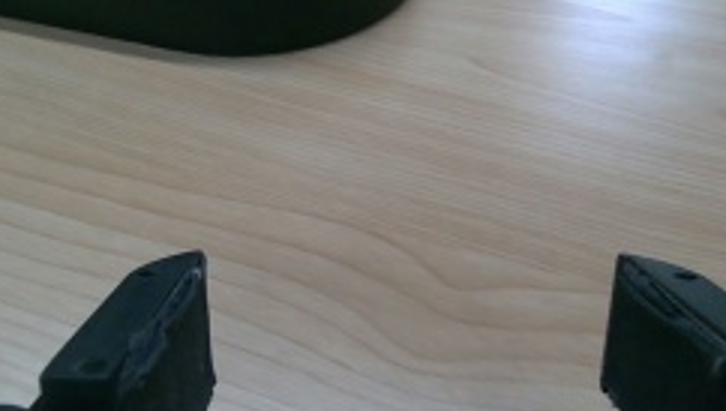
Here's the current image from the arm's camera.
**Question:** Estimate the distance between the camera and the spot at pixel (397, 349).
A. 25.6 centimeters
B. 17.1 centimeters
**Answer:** B.

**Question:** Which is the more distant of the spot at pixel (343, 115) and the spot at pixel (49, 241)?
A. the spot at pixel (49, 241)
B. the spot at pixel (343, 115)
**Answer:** B.

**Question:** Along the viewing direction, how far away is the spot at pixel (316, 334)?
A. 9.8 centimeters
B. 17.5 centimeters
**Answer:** B.

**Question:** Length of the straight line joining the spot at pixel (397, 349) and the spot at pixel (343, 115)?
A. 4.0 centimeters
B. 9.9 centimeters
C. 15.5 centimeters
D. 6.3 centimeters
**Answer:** B.

